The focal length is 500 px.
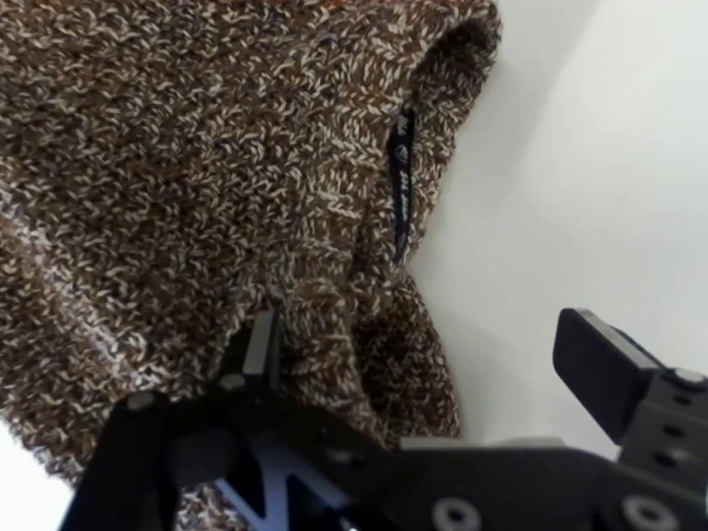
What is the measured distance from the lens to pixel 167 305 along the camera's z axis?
16.3cm

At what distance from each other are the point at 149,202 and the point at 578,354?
0.479ft

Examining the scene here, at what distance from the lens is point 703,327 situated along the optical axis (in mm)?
188

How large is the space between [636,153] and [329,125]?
110 mm

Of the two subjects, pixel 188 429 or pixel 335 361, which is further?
pixel 335 361

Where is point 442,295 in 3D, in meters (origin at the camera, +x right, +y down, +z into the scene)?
(0.037, 0.013, 0.218)

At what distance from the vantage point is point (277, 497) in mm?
92

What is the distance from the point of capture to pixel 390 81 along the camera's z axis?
16.7 centimetres

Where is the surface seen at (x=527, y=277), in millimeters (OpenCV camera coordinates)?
(68, 5, 206)

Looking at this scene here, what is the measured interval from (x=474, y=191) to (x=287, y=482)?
151mm

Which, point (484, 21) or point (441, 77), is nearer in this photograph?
point (484, 21)

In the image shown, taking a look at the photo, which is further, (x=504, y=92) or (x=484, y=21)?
(x=504, y=92)

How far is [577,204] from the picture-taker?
197 mm

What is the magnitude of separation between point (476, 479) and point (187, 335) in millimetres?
109

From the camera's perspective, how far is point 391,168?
0.610 feet

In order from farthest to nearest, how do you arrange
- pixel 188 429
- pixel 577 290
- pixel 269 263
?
pixel 577 290 → pixel 269 263 → pixel 188 429

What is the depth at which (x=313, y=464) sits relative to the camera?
0.083 meters

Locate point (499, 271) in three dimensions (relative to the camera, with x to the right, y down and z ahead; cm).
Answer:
(5.8, 0.3, 20.9)

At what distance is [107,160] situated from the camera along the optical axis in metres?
0.169

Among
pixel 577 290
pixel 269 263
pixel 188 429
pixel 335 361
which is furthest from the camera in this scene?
pixel 577 290

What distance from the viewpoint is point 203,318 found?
168 millimetres

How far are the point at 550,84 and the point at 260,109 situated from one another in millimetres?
109
